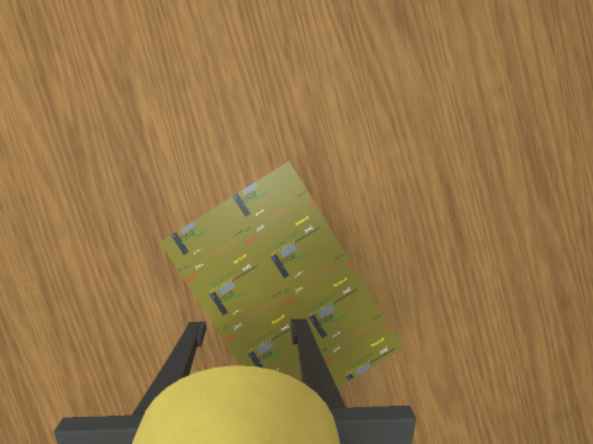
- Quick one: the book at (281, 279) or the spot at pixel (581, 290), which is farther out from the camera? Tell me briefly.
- Farther: the spot at pixel (581, 290)
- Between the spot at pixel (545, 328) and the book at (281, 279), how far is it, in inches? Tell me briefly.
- That's roughly 9.6 inches.
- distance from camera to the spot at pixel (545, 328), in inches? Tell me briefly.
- Depth: 11.7 inches.
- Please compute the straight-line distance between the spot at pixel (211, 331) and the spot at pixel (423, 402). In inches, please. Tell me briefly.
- I get 8.0 inches.
